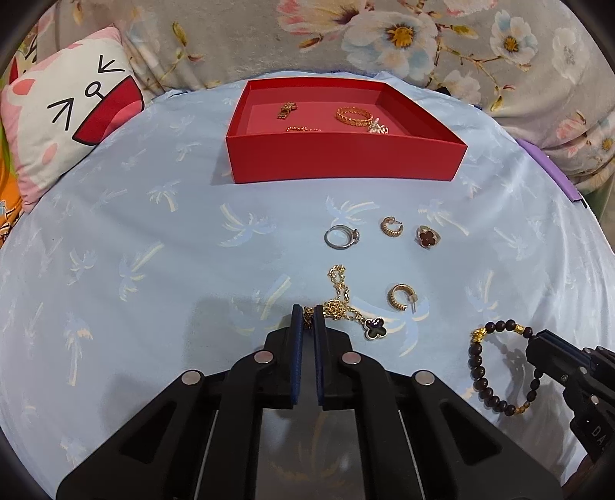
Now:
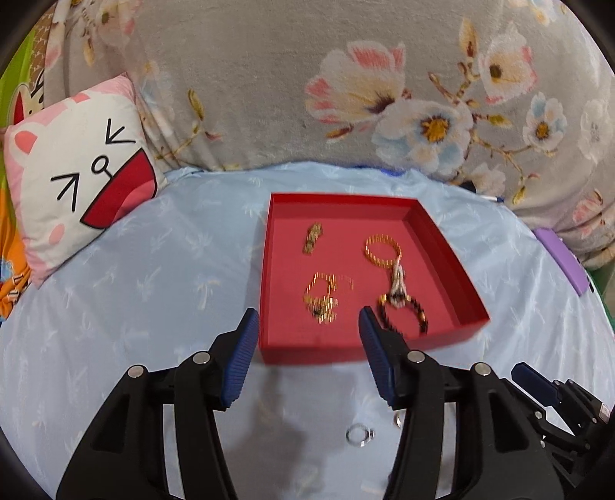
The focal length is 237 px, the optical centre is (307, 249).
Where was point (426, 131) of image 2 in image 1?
[392, 38]
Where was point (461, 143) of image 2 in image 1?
[428, 49]
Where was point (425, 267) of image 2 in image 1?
[398, 130]
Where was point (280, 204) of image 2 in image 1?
[257, 90]
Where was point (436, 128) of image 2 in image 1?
[401, 35]
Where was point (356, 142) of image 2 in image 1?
[327, 50]
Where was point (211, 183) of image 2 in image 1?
[195, 92]
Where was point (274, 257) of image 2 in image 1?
[251, 123]
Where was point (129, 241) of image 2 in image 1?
[117, 144]
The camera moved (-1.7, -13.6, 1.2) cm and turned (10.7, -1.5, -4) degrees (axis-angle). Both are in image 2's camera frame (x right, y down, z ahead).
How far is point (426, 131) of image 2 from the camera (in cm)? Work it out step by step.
In image 1: (392, 38)
Lens distortion: too large to triangulate
Depth by eye: about 39.0 cm
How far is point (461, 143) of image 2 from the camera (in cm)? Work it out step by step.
In image 1: (428, 49)
Lens distortion: too large to triangulate
Depth by eye: about 39.4 cm
